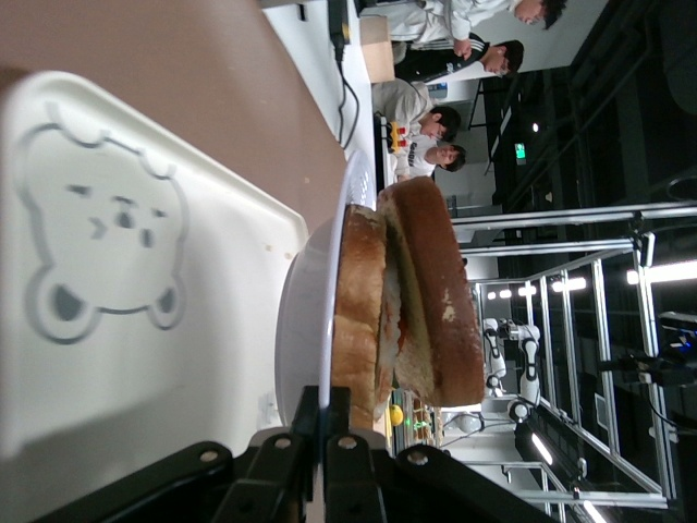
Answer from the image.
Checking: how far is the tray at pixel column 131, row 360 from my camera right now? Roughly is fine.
Around 21 cm
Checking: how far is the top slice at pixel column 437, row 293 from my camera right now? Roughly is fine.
Around 17 cm
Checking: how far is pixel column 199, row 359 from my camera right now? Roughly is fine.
Around 28 cm
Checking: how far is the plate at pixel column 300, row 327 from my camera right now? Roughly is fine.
Around 18 cm
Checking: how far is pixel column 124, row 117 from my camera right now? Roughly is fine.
Around 21 cm
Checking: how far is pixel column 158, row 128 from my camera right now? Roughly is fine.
Around 23 cm
